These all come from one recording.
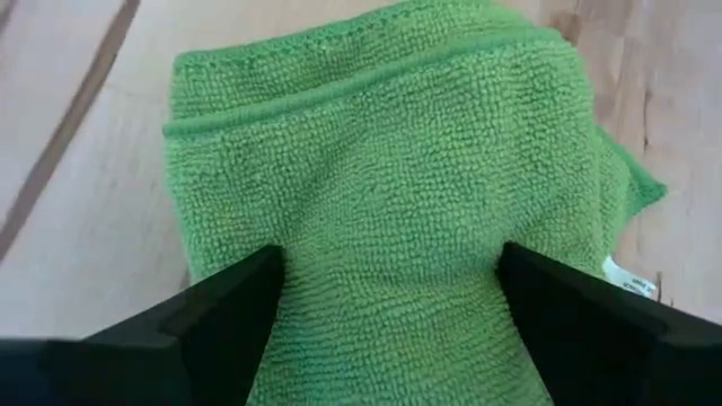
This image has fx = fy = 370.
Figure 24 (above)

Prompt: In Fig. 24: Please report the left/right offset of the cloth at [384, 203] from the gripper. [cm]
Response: left by 0.5 centimetres

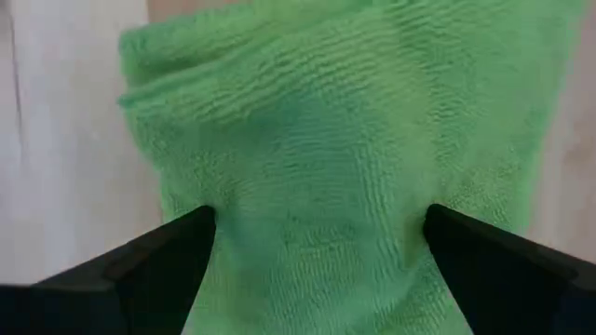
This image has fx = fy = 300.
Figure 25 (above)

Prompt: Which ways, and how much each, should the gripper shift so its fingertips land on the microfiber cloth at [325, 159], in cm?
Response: left by 0.1 centimetres / up by 2.1 centimetres / forward by 0.5 centimetres

